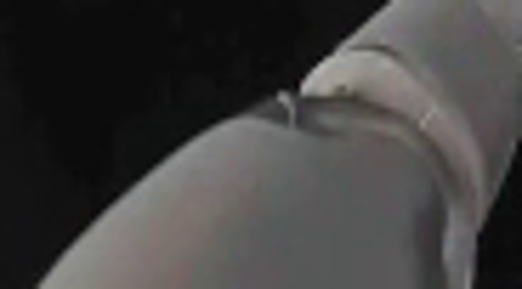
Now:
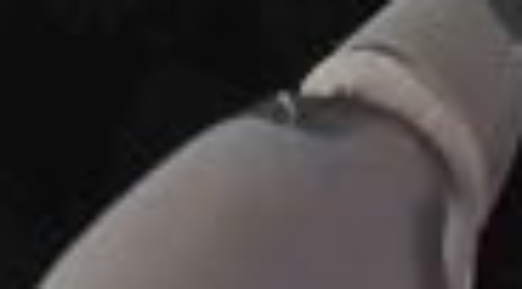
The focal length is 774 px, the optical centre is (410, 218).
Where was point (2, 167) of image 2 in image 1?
[33, 112]
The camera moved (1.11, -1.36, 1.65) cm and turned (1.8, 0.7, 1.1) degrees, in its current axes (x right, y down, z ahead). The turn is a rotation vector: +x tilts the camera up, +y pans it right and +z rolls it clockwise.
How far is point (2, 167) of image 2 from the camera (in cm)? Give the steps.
In image 1: (33, 112)
Lens distortion: too large to triangulate
Depth by eye ≈ 63.2 cm
